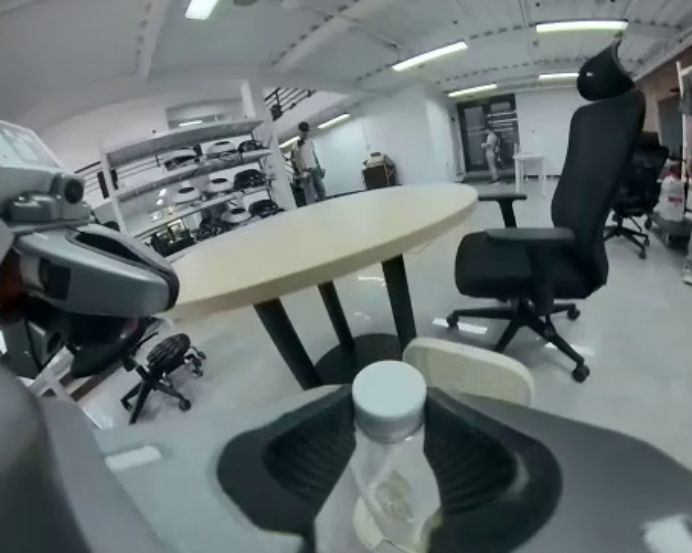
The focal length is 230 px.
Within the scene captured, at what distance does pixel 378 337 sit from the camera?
1131mm

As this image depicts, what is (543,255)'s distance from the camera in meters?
0.44

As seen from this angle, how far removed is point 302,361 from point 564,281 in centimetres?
81.4

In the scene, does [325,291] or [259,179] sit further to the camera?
[259,179]

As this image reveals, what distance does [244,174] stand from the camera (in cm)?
245.6

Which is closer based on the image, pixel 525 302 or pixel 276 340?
pixel 276 340

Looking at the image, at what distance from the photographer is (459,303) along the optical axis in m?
1.18

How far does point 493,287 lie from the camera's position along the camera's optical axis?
0.58 meters

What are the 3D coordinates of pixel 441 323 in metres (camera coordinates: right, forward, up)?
(0.479, 1.084, -0.243)

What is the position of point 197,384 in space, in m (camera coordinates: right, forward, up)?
(-0.903, 1.222, -0.626)

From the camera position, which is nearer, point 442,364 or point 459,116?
point 442,364

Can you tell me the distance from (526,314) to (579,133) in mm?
719

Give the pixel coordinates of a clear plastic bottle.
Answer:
(392, 491)

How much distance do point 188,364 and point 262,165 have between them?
2.50 meters

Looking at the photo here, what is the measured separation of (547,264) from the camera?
1.457ft

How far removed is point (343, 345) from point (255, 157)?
2.52 m

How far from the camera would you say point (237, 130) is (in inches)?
96.83

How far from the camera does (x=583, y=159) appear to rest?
17.89 inches
